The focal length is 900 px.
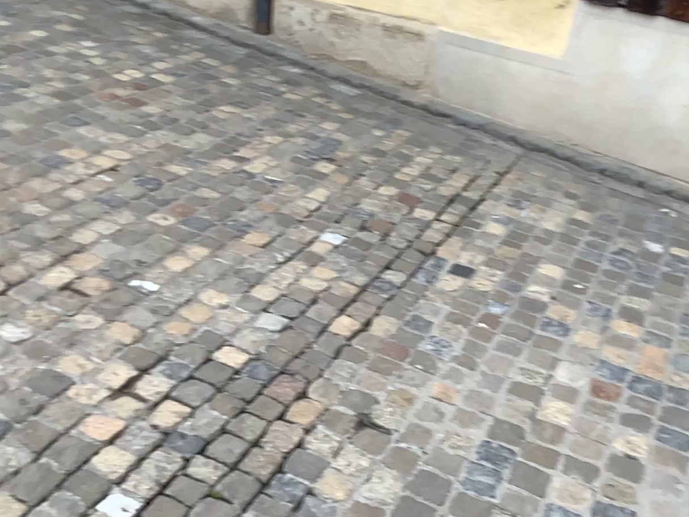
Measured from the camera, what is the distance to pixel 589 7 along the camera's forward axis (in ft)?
13.4

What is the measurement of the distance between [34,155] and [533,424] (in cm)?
199

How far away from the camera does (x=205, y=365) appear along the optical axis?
92.0 inches

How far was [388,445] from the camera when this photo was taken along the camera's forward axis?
2182 millimetres

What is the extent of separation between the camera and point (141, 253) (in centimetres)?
278

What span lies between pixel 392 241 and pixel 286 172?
0.60 meters

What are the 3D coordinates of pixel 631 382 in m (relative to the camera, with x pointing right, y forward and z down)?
(0.83, 2.60, 0.36)

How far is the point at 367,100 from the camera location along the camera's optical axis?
455 cm

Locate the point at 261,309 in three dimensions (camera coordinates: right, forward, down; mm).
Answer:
(-243, 2625, 148)

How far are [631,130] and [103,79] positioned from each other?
2.42 meters

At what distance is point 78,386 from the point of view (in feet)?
7.07

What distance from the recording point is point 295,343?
2.50 metres

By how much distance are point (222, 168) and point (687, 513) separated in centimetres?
208

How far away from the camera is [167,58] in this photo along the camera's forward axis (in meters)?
4.57

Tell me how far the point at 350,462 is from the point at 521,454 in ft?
1.45

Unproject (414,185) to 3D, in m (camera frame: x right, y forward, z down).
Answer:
(0.28, 3.65, -0.29)

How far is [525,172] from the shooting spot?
13.1 ft
